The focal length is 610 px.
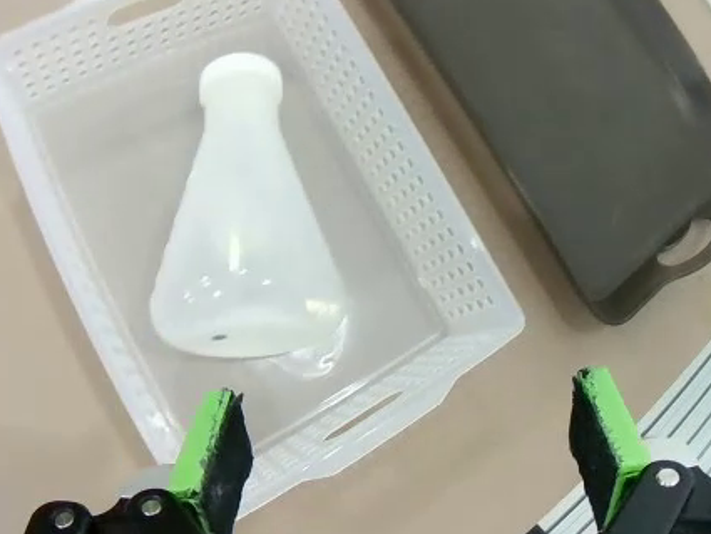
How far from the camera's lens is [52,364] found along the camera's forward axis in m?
0.34

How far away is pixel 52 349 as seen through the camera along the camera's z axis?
0.34 metres

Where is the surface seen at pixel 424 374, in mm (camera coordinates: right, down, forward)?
(39, 63, 348)

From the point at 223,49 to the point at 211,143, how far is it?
0.11 metres

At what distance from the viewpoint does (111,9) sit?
31.5cm

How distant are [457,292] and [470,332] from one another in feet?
0.09

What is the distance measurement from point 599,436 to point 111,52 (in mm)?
361

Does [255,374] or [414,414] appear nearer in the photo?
[414,414]

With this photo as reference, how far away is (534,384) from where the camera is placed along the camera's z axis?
42.5 cm

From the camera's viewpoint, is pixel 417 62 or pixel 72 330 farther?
pixel 417 62

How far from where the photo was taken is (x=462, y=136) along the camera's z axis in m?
0.45

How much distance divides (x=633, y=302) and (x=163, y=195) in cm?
35.1

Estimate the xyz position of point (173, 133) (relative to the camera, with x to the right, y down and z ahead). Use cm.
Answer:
(-12.1, -8.7, 38.2)

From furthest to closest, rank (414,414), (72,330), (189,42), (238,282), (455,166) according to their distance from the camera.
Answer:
(455,166), (189,42), (72,330), (414,414), (238,282)

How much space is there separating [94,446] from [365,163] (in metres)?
0.25

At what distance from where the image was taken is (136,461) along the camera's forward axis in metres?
0.34

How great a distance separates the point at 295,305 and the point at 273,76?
0.490 feet

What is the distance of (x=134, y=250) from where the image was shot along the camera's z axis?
0.36 meters

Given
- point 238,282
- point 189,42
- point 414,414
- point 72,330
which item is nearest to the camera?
point 238,282

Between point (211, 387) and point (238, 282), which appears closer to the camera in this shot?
point (238, 282)

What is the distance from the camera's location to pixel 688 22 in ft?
1.85

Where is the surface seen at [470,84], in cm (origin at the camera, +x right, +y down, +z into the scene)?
(9.0, -14.2, 45.3)

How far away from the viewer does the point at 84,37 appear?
1.060 feet
